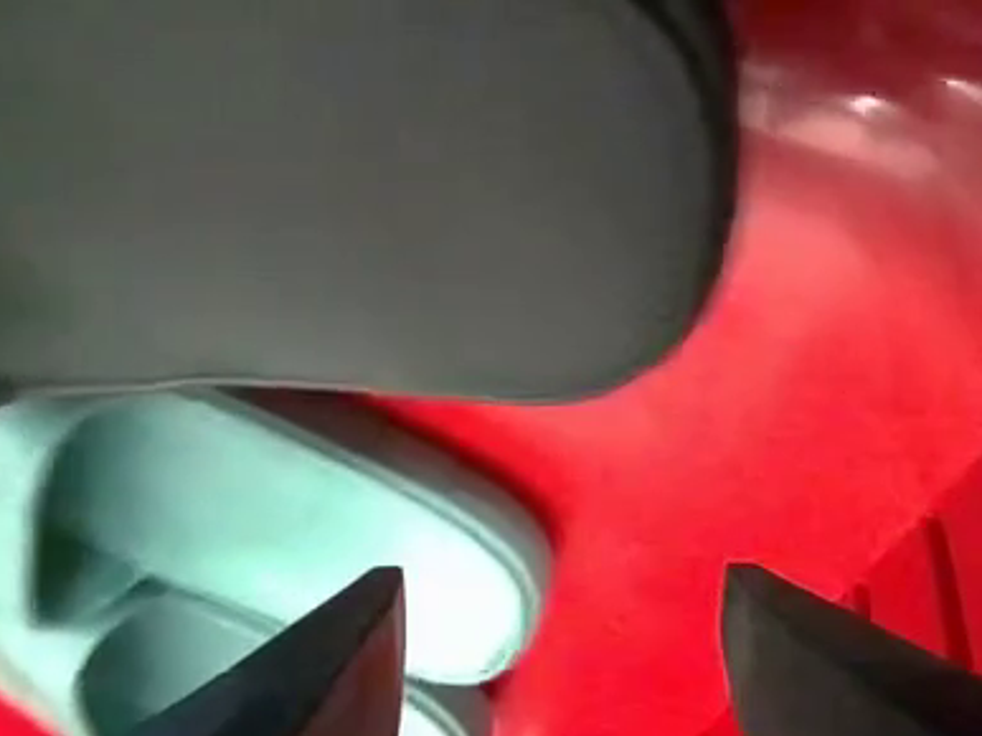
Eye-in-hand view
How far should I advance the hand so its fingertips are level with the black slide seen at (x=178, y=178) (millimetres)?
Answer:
roughly 37 millimetres
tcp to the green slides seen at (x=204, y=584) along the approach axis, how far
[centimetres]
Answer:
roughly 15.1 centimetres
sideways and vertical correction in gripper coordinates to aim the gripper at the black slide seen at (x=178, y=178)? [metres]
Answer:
0.060 metres left; 0.052 metres up
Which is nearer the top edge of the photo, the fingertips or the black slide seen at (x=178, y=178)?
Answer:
the black slide seen at (x=178, y=178)
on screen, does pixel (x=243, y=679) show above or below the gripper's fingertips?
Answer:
below
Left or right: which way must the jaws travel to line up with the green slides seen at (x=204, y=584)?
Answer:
left
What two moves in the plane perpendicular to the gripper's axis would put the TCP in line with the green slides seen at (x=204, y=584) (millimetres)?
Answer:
112 millimetres left; 83 millimetres down
